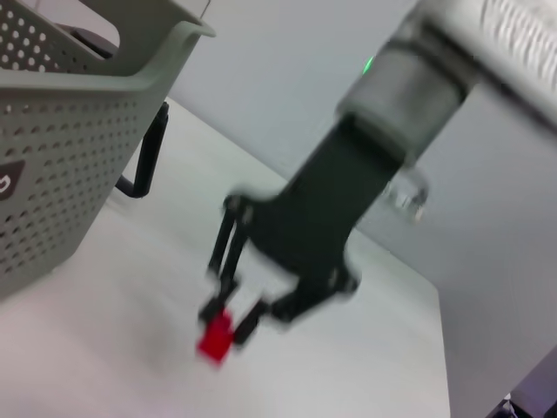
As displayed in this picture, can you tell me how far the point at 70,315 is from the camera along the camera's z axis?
337 mm

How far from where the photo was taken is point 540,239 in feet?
2.729

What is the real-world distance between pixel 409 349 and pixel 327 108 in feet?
1.451

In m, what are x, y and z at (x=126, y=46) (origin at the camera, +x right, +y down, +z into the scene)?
(-0.103, -0.117, 0.378)

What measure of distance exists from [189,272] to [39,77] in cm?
27.9

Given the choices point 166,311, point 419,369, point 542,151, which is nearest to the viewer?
point 166,311

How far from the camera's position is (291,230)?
0.303 metres

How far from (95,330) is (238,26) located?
685 millimetres

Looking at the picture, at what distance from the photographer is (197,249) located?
1.666 ft

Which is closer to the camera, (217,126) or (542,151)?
(542,151)

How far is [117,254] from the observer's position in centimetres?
42.3

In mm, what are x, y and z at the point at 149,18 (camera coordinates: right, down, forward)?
(-85, -134, 368)

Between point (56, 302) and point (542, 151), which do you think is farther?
point (542, 151)

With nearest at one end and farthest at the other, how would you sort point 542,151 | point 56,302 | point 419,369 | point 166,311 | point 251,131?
point 56,302
point 166,311
point 419,369
point 542,151
point 251,131

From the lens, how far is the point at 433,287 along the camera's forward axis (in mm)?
869

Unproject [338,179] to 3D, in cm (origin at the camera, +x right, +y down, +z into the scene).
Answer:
(3.8, -1.9, 30.3)

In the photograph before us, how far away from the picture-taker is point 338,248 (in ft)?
0.996

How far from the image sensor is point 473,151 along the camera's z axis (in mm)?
834

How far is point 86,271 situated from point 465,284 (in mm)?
674

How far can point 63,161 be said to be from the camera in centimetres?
26.7

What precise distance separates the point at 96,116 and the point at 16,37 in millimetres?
185

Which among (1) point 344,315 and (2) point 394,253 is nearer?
(1) point 344,315

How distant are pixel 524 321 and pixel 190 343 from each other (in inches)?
26.61
